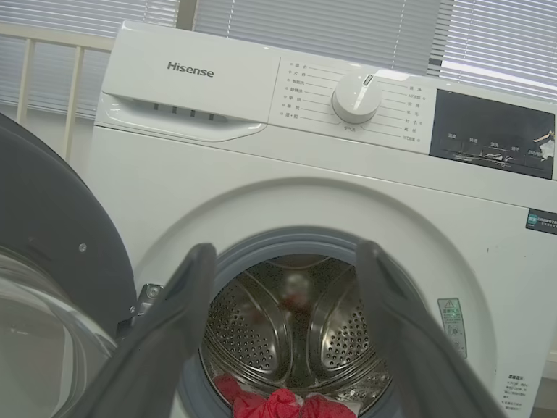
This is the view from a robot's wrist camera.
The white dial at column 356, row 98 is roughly 6 centimeters across.
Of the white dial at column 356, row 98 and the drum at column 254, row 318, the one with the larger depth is the drum.
